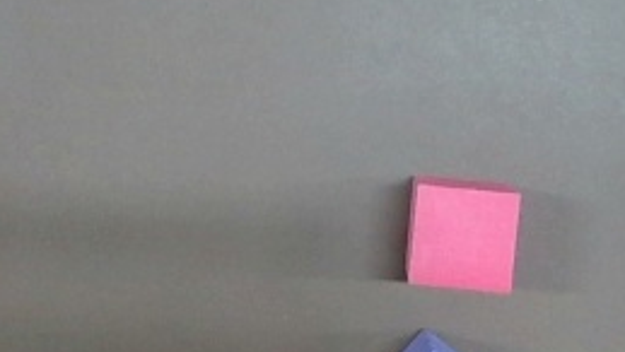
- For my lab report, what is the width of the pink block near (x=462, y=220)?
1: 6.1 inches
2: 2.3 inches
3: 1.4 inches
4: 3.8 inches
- 2: 2.3 inches
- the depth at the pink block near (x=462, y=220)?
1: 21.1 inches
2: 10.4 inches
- 1: 21.1 inches
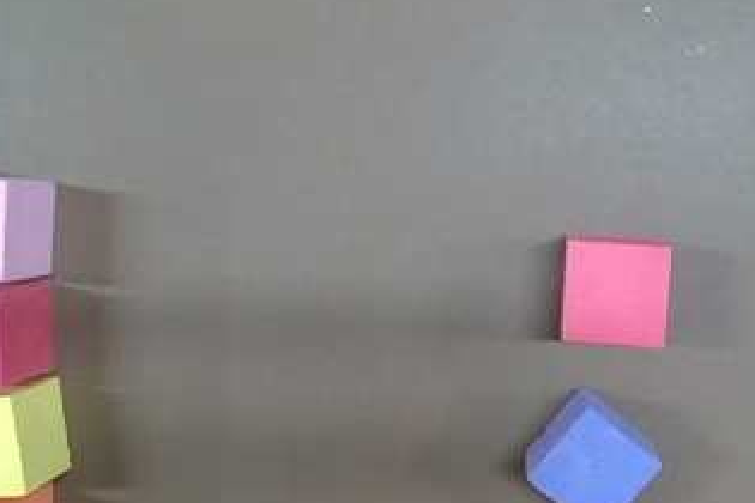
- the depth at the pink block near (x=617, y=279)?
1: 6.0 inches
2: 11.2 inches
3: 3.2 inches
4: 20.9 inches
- 4: 20.9 inches
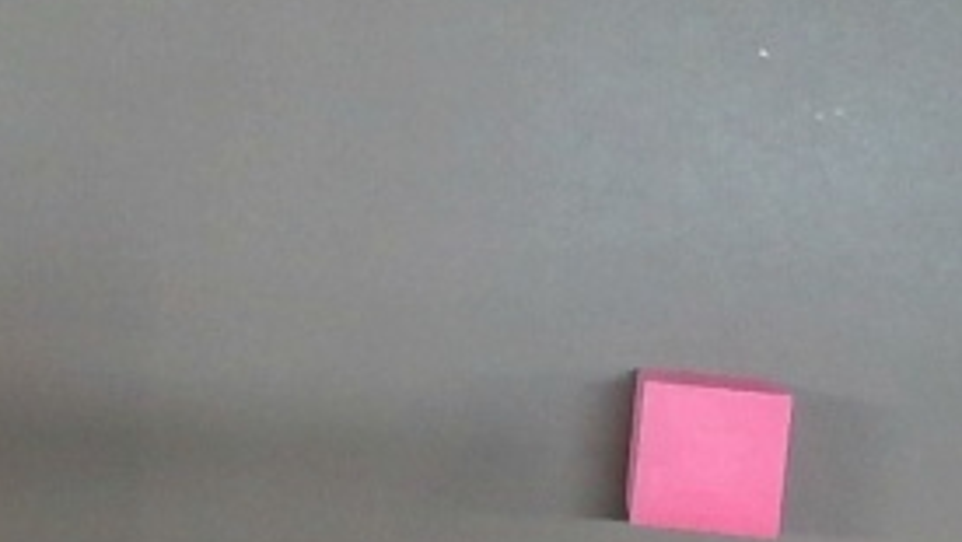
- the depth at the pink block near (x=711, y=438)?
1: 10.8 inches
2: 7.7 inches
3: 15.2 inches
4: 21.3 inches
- 4: 21.3 inches
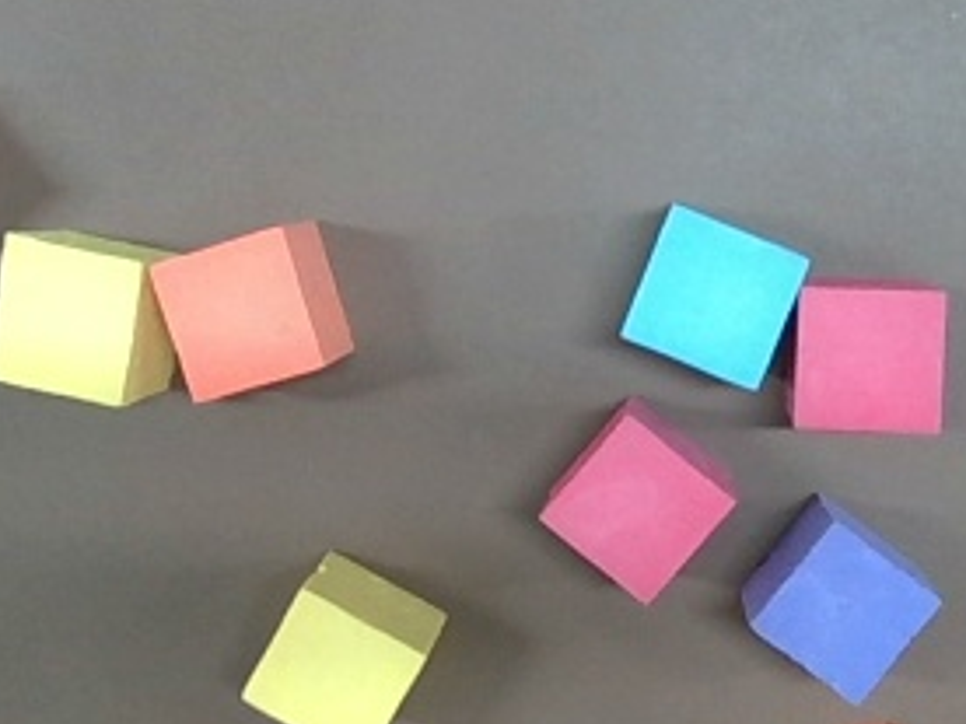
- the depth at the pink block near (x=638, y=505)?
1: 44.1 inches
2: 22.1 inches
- 2: 22.1 inches
